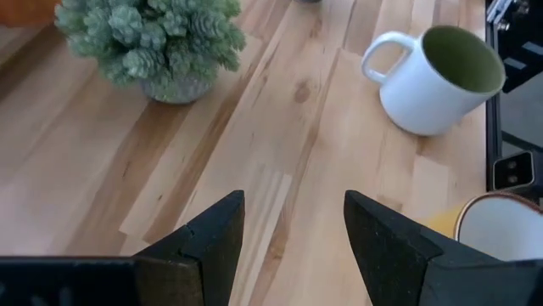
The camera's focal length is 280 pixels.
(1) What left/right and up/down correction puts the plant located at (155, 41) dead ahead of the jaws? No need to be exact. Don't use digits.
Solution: left by ninety-seven millimetres; up by sixty-six millimetres
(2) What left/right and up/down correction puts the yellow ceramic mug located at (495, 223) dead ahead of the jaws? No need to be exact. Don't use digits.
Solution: right by one hundred thirty-five millimetres; down by forty-eight millimetres
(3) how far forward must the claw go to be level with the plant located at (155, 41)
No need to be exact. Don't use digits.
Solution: one hundred twenty millimetres
